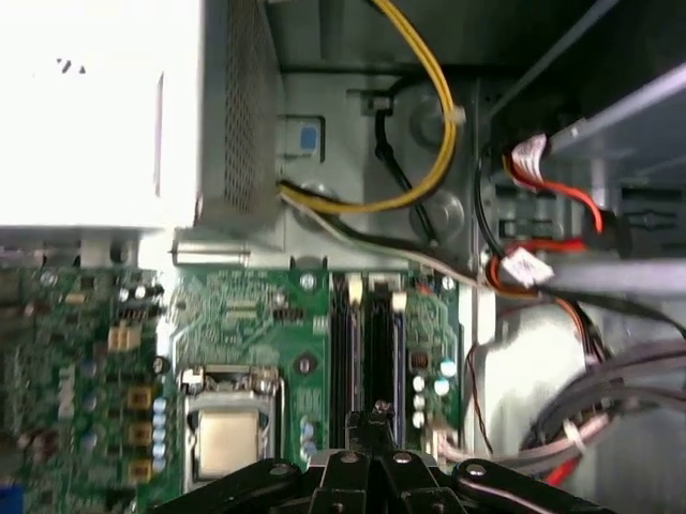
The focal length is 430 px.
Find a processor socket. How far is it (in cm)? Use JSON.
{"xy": [234, 406], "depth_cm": 21.3}
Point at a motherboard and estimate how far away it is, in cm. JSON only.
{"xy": [151, 382], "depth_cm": 21.6}
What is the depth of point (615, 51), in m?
0.130
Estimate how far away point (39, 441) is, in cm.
21.2
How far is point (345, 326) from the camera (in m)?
0.217
